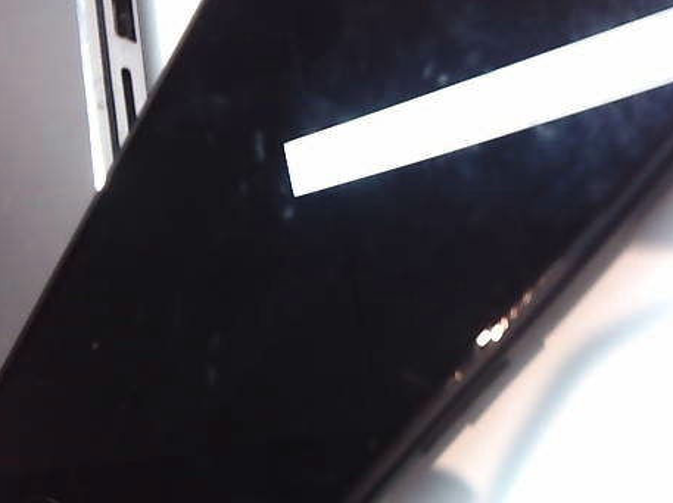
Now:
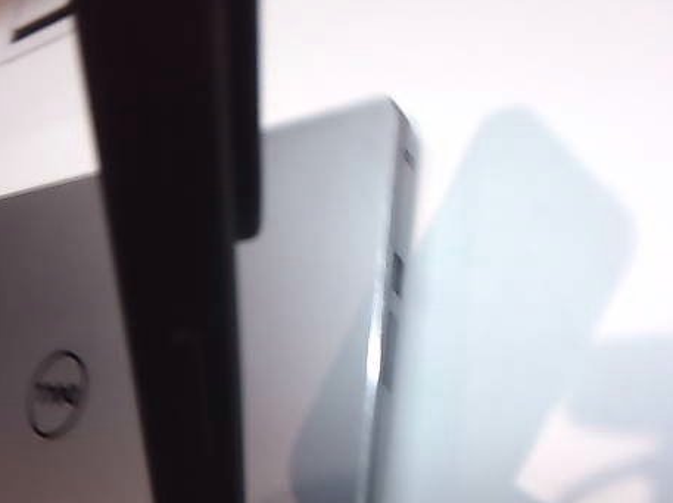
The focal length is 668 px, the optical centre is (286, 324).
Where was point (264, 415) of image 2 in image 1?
[24, 268]
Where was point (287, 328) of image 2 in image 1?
[21, 147]
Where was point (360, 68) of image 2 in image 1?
out of view
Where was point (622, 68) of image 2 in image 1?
out of view
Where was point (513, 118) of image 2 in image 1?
out of view
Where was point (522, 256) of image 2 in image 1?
out of view
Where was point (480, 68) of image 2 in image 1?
out of view
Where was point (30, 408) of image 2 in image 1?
out of view
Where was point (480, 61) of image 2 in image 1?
out of view
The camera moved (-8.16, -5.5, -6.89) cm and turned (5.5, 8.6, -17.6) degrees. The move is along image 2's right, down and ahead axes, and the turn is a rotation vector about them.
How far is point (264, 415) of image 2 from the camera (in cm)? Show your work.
Same point in image 1: (24, 268)
Lens distortion: small
Corrected for the turn = (24, 268) rotated by (-5.5, -8.6, 17.6) degrees = (-73, 232)
Shift in x = -73 - 264 = -337 px
Pixels from centre = -73 - 286 = -359 px
Depth = (focal length * move right - pixels from centre * move ahead) / shift = (668 * (-8.16) - (-359) * (-6.89)) / (-337) = (-5450.88 - 2473.51) / (-337) = -7924.39 / (-337) = 23.5 cm
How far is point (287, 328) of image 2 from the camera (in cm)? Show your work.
Same point in image 1: (21, 147)
Lens distortion: small
Corrected for the turn = (21, 147) rotated by (-5.5, -8.6, 17.6) degrees = (-31, 114)
Shift in x = -31 - 287 = -318 px
Pixels from centre = -31 - 286 = -317 px
Depth = (focal length * move right - pixels from centre * move ahead) / shift = (668 * (-8.16) - (-317) * (-6.89)) / (-318) = (-5450.88 - 2184.13) / (-318) = -7635.01 / (-318) = 24.0 cm
